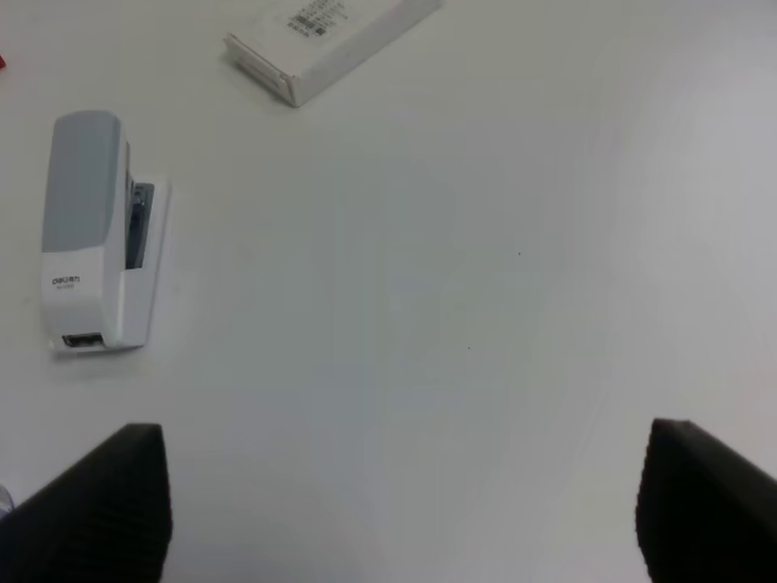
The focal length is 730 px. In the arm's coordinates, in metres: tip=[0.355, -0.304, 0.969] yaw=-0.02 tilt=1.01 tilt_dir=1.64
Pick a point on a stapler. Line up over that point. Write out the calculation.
Stapler: pixel (97, 250)
Spot straight below the gripper: below the picture
Gap right in the picture ≈ -0.178 m
Gap up in the picture ≈ 0.197 m
Picture right, in the arm's axes = (cos(yaw), sin(yaw)) = (cos(-0.02), sin(-0.02)) = (1.000, -0.020)
Picture up, in the arm's axes = (-sin(yaw), cos(yaw)) = (0.020, 1.000)
Move = gap right · picture right + gap up · picture up = -0.178 · (1.000, -0.020) + 0.197 · (0.020, 1.000) = (-0.174, 0.201) m
New position = tip + move = (0.355, -0.304) + (-0.174, 0.201) = (0.181, -0.103) m
Length of the move = √((-0.174)² + 0.201²) = 0.266 m
Already lined up (within 0.02 m)? 0.266 ≥ 0.02, so no
